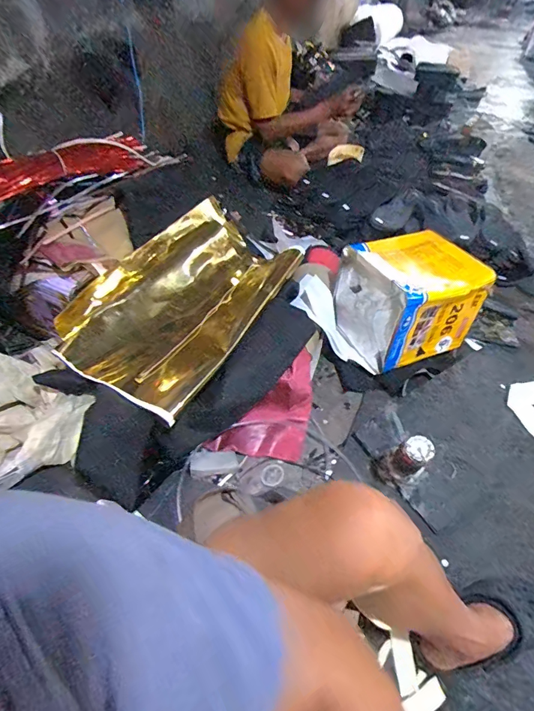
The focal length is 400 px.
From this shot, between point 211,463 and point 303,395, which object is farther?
point 303,395

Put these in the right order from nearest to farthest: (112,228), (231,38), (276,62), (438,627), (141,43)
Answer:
1. (438,627)
2. (141,43)
3. (112,228)
4. (231,38)
5. (276,62)

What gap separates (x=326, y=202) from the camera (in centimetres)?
138.4

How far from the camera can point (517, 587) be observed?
70.0 cm

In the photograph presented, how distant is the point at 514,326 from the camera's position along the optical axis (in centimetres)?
115.0

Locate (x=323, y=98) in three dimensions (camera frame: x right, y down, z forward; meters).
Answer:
(0.243, -1.112, 1.740)

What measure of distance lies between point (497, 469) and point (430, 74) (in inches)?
88.29

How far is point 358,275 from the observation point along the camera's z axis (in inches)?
37.82

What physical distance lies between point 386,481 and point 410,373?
0.281 metres

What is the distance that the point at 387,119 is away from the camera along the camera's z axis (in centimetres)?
212.2

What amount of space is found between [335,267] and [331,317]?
216 millimetres

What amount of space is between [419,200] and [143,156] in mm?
1050

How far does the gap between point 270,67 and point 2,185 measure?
40.45 inches

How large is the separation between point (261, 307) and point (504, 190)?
157.1 centimetres

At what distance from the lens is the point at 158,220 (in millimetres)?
1027

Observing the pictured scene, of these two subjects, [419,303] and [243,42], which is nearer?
[419,303]

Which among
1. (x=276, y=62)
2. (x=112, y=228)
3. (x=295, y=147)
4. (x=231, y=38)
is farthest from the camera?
(x=295, y=147)

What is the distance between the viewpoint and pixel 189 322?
925mm

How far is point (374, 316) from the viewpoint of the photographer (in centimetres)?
94.5

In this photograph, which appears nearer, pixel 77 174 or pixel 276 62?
pixel 77 174

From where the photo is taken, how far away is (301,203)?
4.527 ft

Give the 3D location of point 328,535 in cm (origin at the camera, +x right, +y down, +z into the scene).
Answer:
(5.6, 16.6, 36.9)

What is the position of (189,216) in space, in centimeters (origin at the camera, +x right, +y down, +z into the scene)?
(-19.4, -34.6, 100.3)
